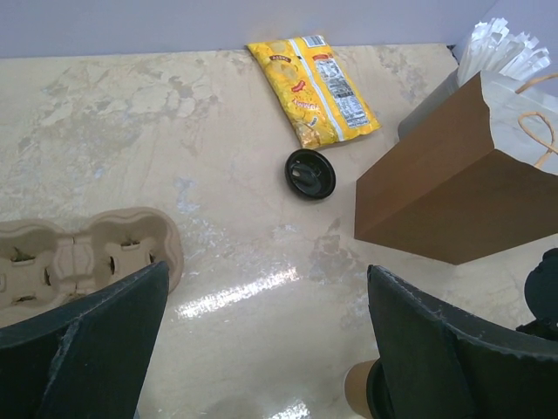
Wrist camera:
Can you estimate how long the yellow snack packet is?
0.222 metres
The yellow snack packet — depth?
0.608 metres
